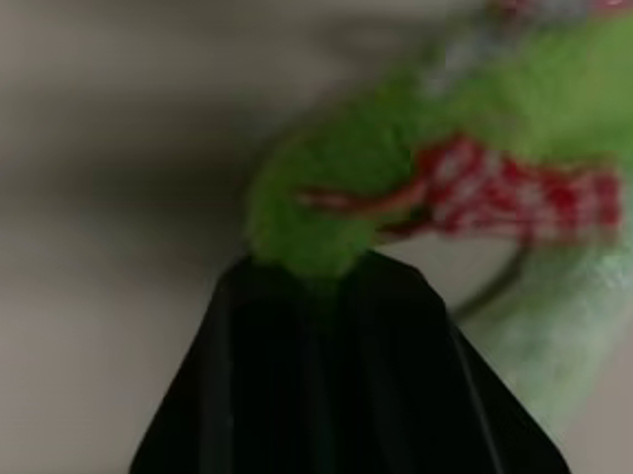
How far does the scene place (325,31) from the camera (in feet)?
0.356

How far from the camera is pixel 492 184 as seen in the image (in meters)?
0.088

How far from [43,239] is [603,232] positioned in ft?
0.203

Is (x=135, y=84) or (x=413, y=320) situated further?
(x=135, y=84)

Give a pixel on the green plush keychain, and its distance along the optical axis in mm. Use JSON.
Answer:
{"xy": [563, 131], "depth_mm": 90}

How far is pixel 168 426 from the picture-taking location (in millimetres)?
69

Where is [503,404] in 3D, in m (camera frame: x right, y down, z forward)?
(0.015, 0.014, 0.074)

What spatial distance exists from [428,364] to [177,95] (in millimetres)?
47

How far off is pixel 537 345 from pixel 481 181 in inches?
0.93

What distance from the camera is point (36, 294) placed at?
0.094 m

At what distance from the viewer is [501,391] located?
0.076m

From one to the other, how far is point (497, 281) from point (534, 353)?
0.033ft

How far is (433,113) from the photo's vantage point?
0.085m

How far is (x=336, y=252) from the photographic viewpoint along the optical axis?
8.3cm

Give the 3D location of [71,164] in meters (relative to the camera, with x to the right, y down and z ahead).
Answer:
(-0.028, -0.008, 0.097)

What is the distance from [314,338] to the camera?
7.5 cm
